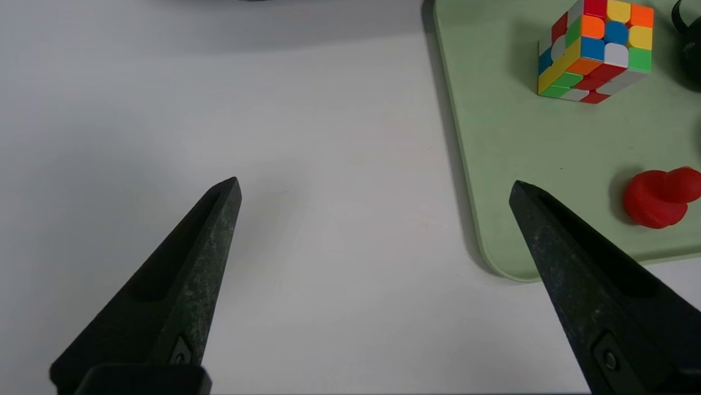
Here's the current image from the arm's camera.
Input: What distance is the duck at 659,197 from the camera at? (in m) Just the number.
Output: 0.279
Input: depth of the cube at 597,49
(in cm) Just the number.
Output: 26.5
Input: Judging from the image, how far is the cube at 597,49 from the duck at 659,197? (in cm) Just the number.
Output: 12.2
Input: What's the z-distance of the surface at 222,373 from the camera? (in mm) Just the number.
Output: 254
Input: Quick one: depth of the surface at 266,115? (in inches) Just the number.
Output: 11.6
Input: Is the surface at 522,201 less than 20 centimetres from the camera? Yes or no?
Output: Yes
